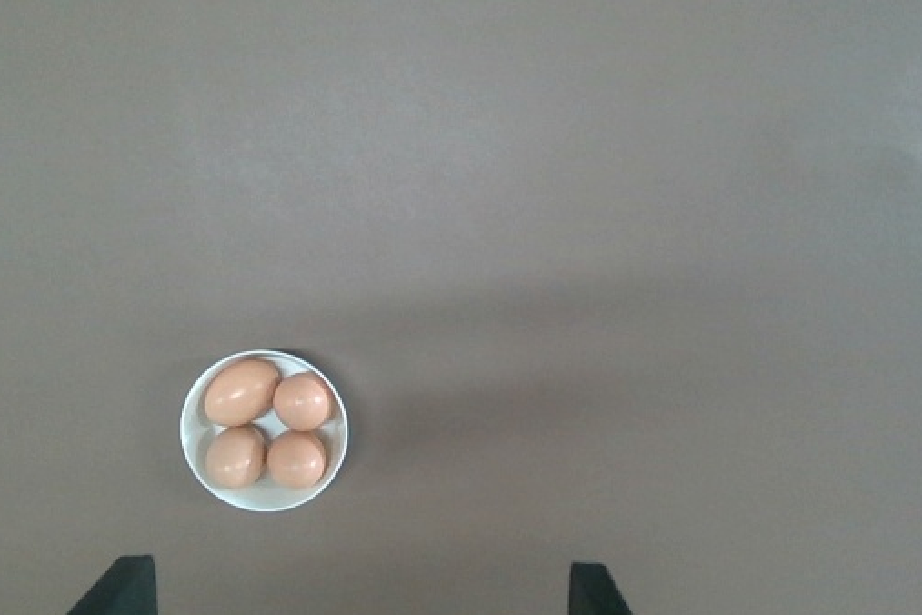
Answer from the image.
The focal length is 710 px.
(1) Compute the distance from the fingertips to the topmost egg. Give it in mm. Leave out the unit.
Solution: 364
